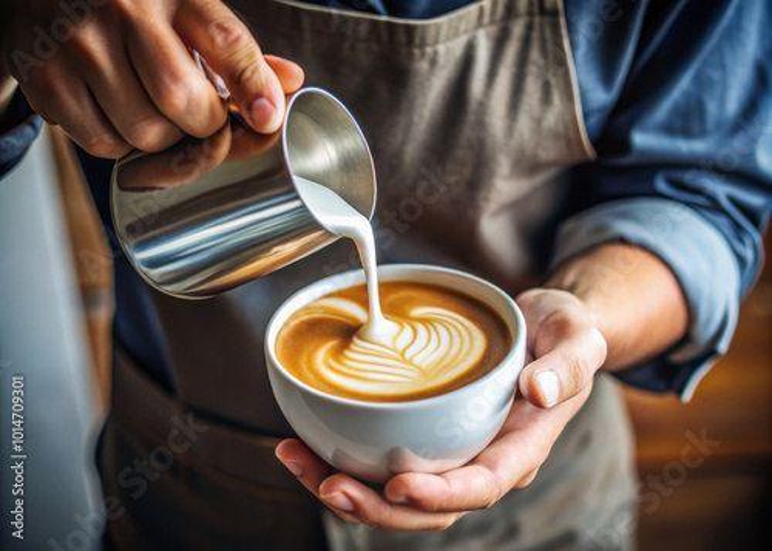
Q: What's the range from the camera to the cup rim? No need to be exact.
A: Approx. 0.45 m.
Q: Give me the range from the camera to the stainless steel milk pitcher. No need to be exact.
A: Approx. 0.37 m.
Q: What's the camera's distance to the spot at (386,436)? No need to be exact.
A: Approx. 0.37 m.
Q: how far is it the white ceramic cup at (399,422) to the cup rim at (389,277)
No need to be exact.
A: Approx. 0.11 m.
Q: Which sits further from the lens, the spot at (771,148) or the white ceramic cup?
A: The spot at (771,148).
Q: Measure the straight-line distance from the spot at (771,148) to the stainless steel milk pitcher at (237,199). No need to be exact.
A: Approx. 0.30 m.
